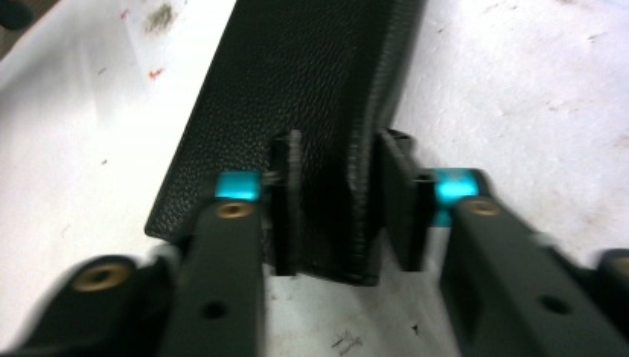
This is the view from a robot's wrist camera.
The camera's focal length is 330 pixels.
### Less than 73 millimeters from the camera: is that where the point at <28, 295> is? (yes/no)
No

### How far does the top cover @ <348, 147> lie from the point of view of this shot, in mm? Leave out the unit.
98

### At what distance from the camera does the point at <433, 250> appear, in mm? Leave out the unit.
95

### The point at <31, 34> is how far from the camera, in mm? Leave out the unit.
328

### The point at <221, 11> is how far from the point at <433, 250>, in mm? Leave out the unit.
187

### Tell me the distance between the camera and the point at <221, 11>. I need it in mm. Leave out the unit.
202

